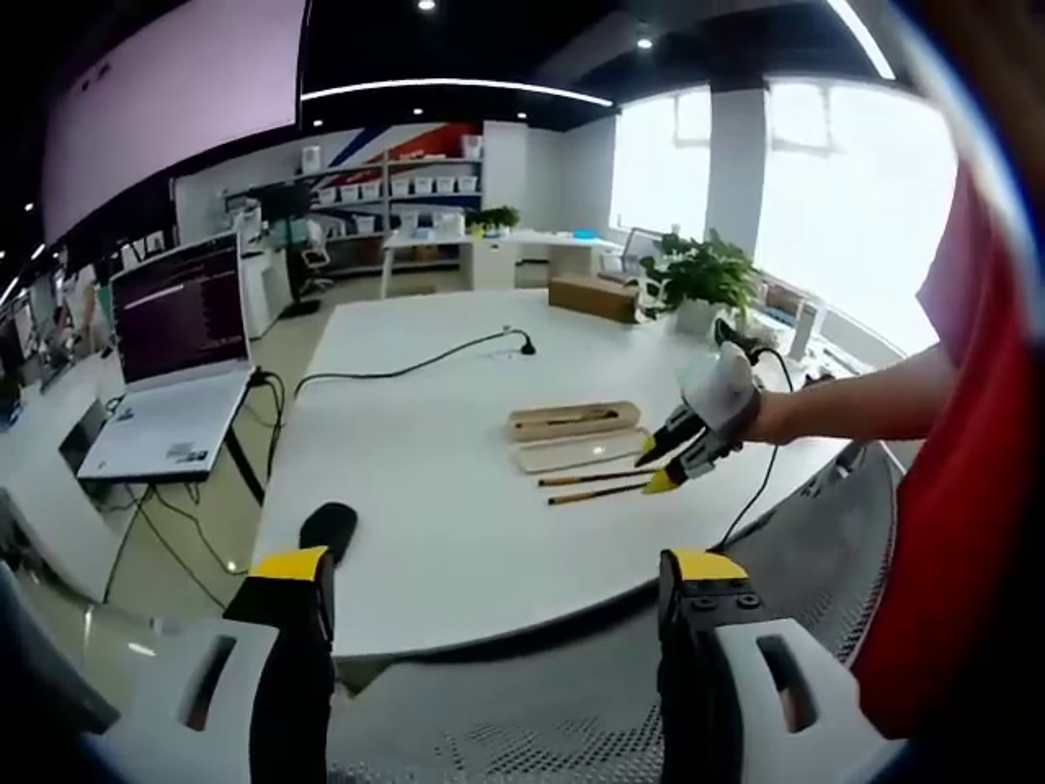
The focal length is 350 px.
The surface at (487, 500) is 0 inches above the work surface.
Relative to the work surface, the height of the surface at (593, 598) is 0 inches.
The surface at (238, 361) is 6 inches above the work surface.
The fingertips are 10 inches off the work surface.
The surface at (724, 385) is 9 inches above the work surface.
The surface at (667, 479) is 3 inches above the work surface.
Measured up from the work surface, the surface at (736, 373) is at 9 inches.
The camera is 14 inches above the work surface.
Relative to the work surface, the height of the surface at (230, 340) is 7 inches.
